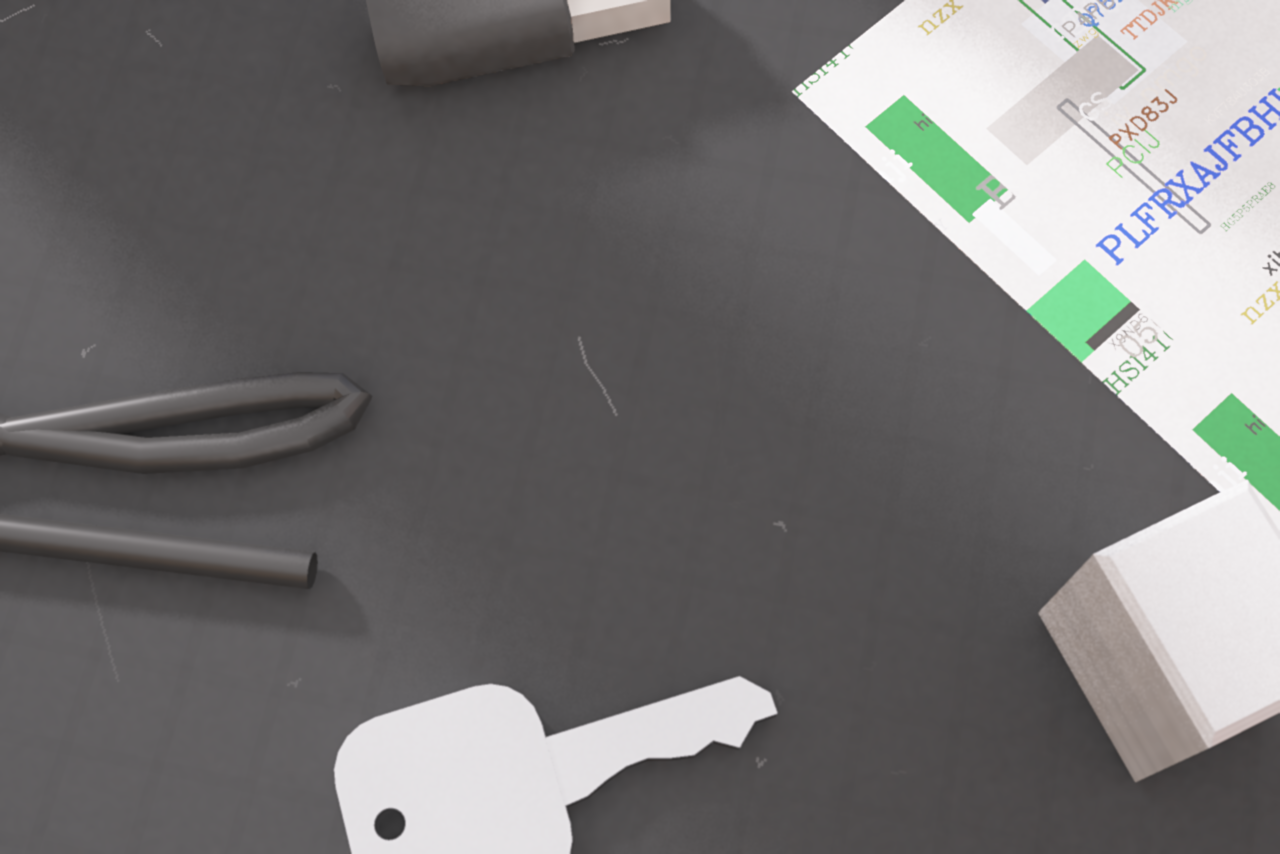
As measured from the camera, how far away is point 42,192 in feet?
0.755

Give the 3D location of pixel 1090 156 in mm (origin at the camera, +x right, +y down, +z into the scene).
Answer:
(65, -39, 228)

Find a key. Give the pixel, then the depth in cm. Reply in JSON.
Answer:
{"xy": [508, 766], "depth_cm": 19.7}

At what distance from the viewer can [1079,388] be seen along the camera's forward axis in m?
0.216

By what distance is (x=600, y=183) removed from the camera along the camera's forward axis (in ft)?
0.750

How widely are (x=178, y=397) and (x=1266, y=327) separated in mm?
149

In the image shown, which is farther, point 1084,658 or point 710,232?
point 710,232

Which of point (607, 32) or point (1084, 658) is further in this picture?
point (607, 32)

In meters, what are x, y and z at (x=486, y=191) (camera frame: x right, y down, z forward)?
(-0.022, -0.034, 0.228)

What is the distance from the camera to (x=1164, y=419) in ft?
0.703

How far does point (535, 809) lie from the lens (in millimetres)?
195

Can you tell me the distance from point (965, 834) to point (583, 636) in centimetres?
5.4

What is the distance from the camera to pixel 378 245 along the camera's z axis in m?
0.226

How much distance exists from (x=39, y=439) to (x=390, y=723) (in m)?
0.062

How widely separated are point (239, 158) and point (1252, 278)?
14.5cm

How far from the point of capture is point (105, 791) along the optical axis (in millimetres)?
201

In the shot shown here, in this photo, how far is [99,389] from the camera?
219mm
